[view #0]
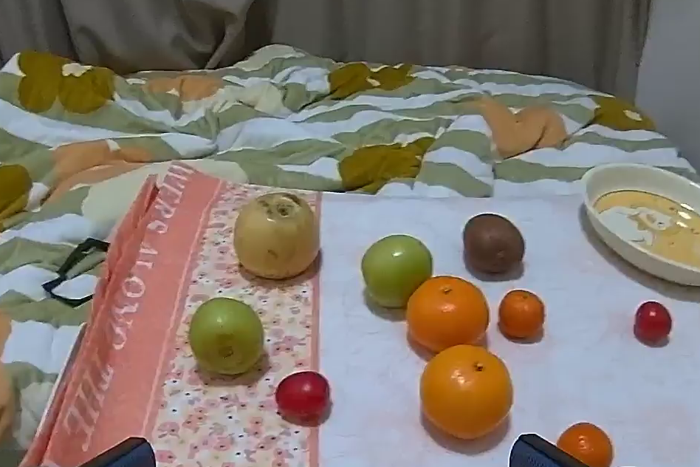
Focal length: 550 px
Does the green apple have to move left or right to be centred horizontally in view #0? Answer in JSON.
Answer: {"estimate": "right"}
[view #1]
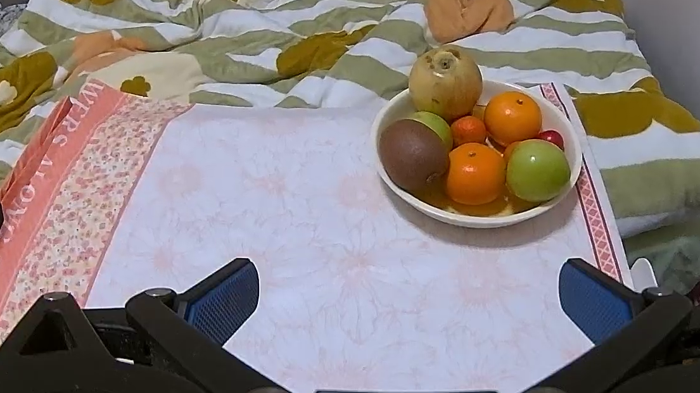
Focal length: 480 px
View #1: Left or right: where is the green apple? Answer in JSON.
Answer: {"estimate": "right"}
